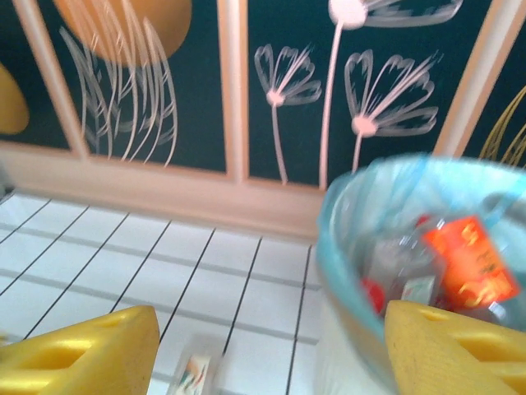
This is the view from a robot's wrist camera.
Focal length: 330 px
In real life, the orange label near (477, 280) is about 8 centimetres long.
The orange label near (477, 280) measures 5 centimetres across.
